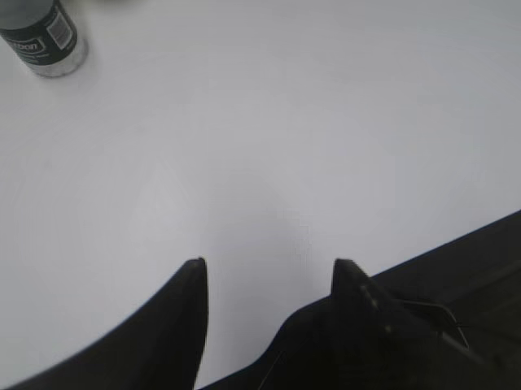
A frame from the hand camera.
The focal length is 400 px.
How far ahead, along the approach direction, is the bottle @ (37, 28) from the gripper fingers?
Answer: 244 mm.
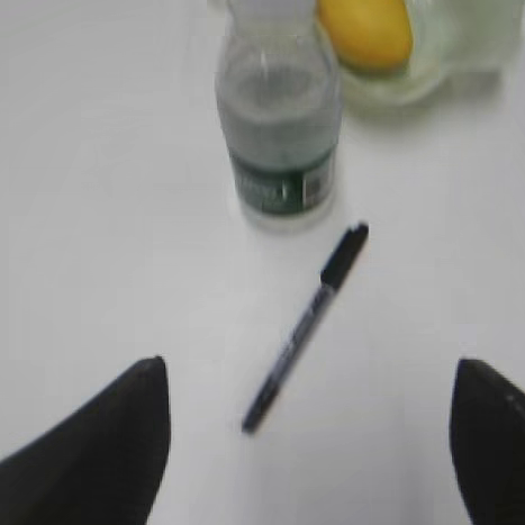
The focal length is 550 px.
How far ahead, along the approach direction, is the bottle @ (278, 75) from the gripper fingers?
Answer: 139 mm.
